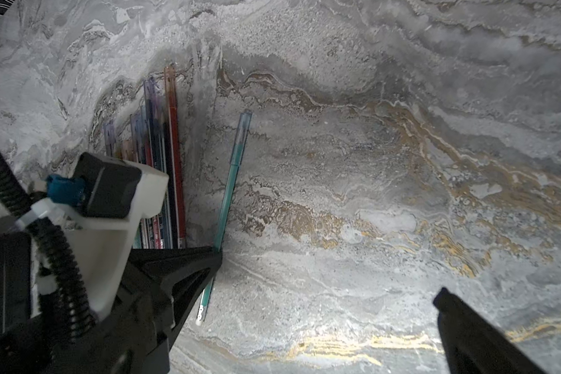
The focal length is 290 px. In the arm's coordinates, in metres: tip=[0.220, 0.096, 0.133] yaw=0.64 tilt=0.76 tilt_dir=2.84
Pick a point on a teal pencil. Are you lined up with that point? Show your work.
Teal pencil: pixel (243, 126)
Where the gripper would land if lowered vertically: (386, 247)
Gap right in the picture ≈ -0.131 m
Gap up in the picture ≈ 0.091 m
Picture right, in the arm's axes = (cos(yaw), sin(yaw)) = (cos(0.64), sin(0.64)) = (0.802, 0.597)
Picture up, in the arm's axes = (-sin(yaw), cos(yaw)) = (-0.597, 0.802)
Move = gap right · picture right + gap up · picture up = -0.131 · (0.802, 0.597) + 0.091 · (-0.597, 0.802) = (-0.159, -0.005) m
Goal = tip + move = (0.220, 0.096) + (-0.159, -0.005) = (0.061, 0.091) m
Distance to move = √((-0.159)² + (-0.005)²) = 0.159 m
Lined up (within 0.02 m)? 0.159 ≥ 0.02, so no
